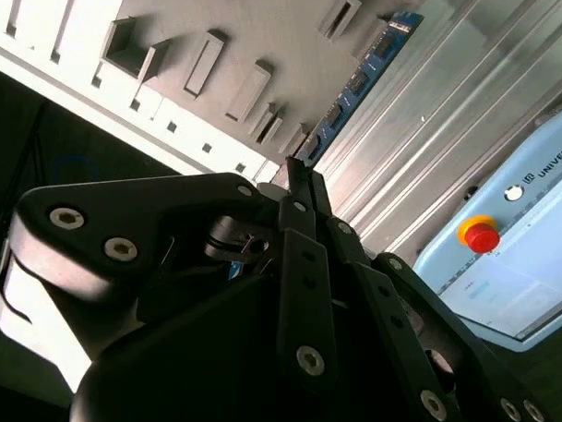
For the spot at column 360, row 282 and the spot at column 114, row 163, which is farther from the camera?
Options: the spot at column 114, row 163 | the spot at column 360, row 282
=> the spot at column 114, row 163
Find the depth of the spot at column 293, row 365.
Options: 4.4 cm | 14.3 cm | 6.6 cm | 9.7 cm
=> 6.6 cm
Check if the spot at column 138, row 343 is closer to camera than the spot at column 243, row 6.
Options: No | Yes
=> Yes
